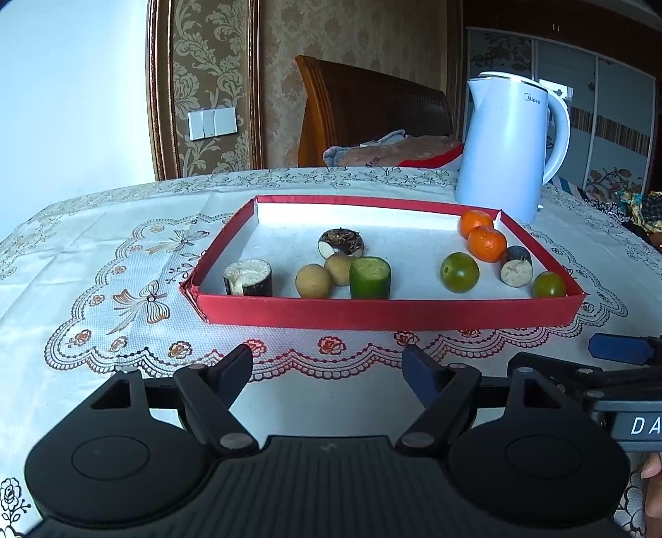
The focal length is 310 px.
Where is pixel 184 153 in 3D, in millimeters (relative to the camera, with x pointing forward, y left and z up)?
(815, 431, 368)

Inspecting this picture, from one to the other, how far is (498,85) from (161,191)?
60.3 cm

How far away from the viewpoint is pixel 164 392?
8.4cm

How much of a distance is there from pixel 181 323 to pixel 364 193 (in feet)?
1.157

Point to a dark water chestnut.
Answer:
(341, 243)

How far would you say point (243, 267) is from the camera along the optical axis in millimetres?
219

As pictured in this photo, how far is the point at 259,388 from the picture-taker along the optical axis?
0.568 feet

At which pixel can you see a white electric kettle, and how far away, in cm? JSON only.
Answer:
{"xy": [507, 149], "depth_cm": 37.7}

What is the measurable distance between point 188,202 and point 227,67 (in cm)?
66.6

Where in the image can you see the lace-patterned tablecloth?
(104, 257)

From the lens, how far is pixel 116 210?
0.436m

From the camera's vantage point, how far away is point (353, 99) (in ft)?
4.145

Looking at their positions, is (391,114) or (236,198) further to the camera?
(391,114)

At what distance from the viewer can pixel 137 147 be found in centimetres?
70.7

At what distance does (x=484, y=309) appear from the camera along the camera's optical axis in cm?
19.7

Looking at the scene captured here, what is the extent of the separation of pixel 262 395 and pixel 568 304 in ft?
0.801

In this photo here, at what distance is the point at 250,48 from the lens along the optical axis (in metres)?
0.822

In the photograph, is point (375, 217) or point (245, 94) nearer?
point (375, 217)

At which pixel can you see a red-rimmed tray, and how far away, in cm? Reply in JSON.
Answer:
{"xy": [385, 317], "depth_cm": 20.4}

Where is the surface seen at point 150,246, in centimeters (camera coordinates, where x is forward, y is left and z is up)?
(32.7, 21.1, 3.5)

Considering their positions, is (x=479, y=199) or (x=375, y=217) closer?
(x=375, y=217)
